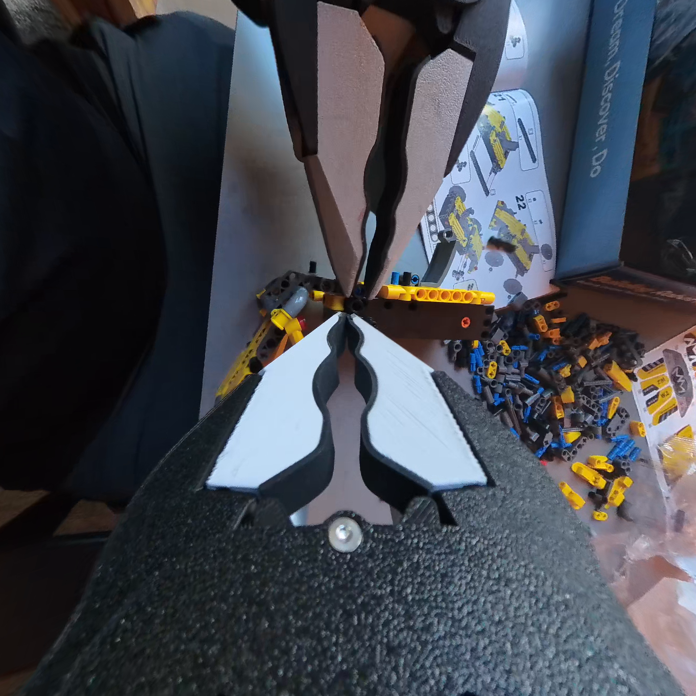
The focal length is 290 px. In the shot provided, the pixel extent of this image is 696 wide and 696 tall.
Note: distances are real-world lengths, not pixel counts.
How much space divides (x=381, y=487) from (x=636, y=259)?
1.210 ft

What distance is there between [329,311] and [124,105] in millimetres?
293

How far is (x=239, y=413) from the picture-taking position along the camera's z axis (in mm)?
81

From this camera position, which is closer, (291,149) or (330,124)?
(330,124)

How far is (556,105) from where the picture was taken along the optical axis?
0.269 meters

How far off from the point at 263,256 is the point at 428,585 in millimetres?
213

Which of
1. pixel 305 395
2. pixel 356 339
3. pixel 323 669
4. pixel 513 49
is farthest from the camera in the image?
pixel 513 49

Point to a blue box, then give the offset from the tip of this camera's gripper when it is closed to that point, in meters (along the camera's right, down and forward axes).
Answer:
(610, 132), offset (0.214, -0.162, 0.085)

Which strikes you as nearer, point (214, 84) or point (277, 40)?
point (277, 40)

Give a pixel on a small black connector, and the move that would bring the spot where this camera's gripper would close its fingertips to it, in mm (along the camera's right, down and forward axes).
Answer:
(356, 303), offset (5, -10, 7)

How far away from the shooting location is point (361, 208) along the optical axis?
0.125 meters

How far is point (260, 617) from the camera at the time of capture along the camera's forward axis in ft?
0.138

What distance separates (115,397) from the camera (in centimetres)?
26.0

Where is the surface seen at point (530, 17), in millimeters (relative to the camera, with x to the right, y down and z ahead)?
(162, -294, 260)

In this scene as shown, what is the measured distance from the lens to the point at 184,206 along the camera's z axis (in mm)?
278

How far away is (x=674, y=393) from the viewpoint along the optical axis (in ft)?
1.031

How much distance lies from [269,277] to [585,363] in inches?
11.84

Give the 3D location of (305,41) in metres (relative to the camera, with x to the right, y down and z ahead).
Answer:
(-0.014, -0.099, 0.094)

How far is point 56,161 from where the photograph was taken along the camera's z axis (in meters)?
0.177
